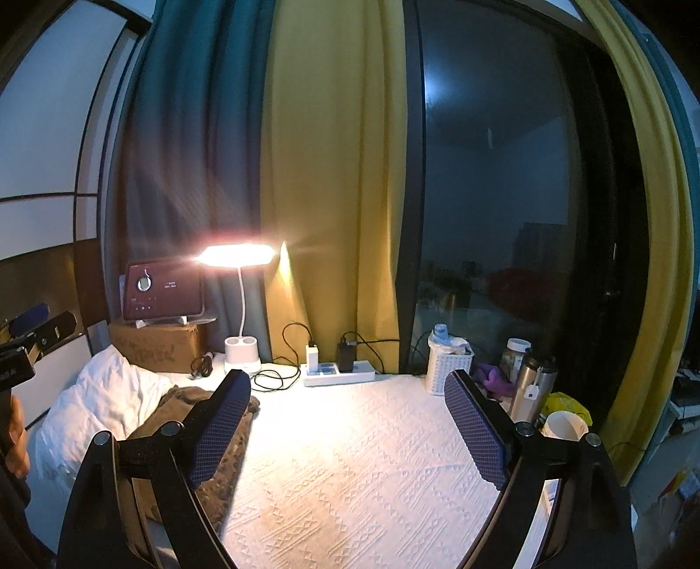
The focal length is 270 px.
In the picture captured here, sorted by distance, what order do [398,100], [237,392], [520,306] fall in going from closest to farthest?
1. [237,392]
2. [398,100]
3. [520,306]

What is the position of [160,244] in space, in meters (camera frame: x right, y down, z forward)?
(-0.560, -0.164, 0.648)

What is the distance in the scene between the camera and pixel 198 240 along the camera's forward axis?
617 millimetres

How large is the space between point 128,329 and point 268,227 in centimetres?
46.4

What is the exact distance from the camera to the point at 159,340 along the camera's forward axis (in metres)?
0.562

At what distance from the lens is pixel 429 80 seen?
53.7 centimetres

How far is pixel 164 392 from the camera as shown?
0.478 meters

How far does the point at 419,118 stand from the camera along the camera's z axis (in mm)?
535

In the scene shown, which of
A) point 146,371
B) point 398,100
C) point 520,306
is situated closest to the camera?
point 398,100

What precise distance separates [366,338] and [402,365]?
128 mm

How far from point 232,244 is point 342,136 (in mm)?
353

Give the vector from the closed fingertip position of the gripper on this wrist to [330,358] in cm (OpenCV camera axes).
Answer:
(-4.8, 12.2, 59.0)

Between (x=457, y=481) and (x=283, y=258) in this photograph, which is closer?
(x=457, y=481)

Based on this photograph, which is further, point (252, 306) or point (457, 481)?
point (252, 306)

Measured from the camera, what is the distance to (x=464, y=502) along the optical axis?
0.305m

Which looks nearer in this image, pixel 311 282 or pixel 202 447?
pixel 202 447

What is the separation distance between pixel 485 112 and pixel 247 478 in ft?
3.532

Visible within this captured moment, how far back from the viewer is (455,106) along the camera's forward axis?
0.577 metres

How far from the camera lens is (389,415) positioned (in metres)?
0.543

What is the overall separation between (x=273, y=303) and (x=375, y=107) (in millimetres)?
533

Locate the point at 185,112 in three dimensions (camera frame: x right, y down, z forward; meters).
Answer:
(-0.433, -0.498, 0.488)

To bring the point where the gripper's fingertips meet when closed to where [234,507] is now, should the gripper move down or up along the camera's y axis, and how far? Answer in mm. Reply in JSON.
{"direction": "down", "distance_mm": 273}

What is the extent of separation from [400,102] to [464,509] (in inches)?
29.26

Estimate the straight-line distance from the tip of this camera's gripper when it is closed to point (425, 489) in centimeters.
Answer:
36.5

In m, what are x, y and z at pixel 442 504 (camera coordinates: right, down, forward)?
(0.146, 0.316, 0.310)

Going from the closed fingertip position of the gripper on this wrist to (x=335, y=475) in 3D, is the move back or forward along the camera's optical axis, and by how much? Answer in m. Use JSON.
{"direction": "forward", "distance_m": 0.248}

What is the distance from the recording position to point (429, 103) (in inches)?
22.15
